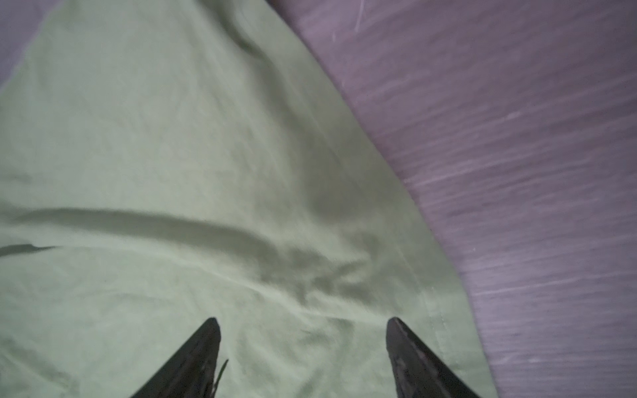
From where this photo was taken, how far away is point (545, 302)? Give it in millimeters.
117 mm.
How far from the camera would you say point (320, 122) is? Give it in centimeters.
13.6 cm.
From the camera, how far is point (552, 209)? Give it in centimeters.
11.1 cm.
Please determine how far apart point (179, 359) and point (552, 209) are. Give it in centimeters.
17.4 cm.
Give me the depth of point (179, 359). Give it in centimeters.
7.1 cm.
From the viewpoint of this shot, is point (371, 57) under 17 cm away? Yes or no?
Yes.
